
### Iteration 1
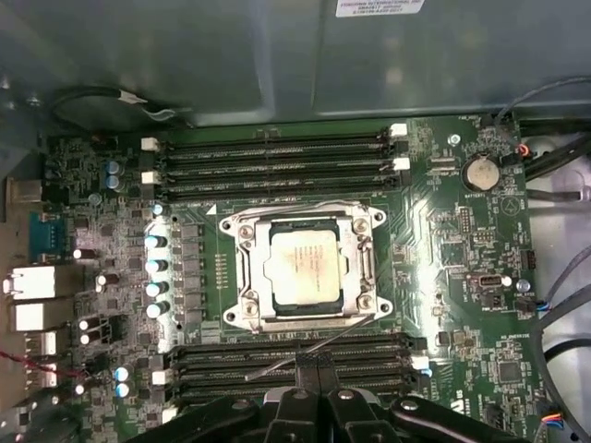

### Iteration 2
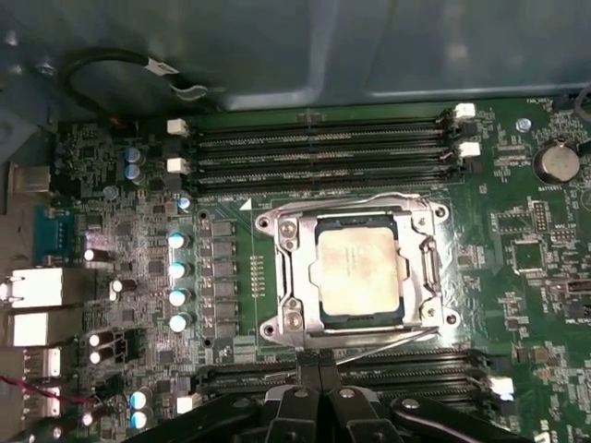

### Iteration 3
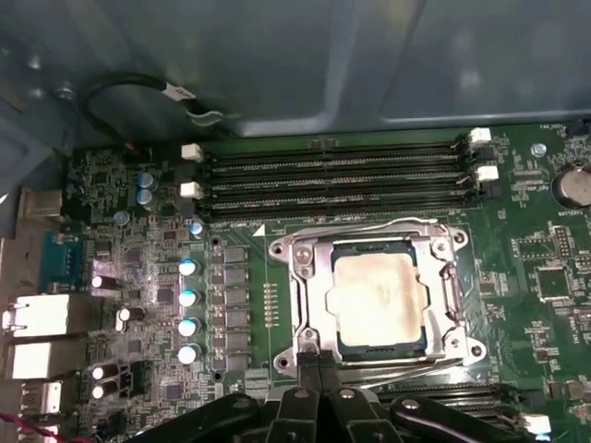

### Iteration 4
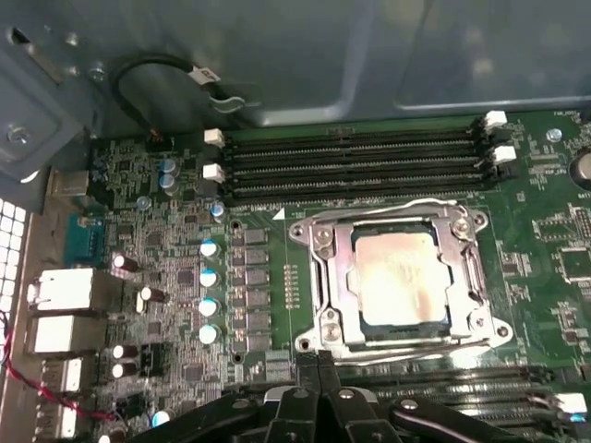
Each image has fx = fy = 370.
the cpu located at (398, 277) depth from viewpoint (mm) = 174
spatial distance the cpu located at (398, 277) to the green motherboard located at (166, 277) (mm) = 114
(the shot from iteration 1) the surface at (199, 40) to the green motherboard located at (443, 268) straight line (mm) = 184
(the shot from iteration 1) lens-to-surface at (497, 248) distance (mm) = 228
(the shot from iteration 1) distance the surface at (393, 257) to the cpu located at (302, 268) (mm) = 58
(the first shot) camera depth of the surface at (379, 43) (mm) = 149
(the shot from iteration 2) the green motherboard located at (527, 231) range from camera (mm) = 195
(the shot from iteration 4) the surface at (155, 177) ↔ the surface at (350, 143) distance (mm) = 108
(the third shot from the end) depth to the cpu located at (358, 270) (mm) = 184
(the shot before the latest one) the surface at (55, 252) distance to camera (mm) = 181
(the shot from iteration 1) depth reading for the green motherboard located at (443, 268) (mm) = 226
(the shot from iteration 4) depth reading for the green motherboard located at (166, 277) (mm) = 184
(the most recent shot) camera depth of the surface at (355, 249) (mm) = 180
